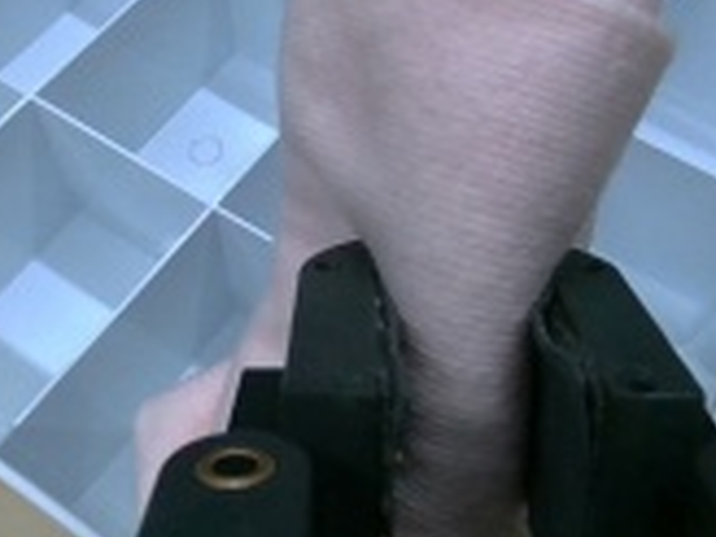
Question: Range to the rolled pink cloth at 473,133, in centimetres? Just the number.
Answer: 8.2

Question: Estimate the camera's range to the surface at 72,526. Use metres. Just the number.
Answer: 0.172

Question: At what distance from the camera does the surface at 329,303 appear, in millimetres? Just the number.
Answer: 88

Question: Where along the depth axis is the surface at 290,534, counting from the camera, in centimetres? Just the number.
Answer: 6.2

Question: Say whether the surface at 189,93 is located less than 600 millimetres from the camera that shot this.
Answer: yes

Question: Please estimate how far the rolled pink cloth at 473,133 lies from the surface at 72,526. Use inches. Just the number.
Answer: 4.9

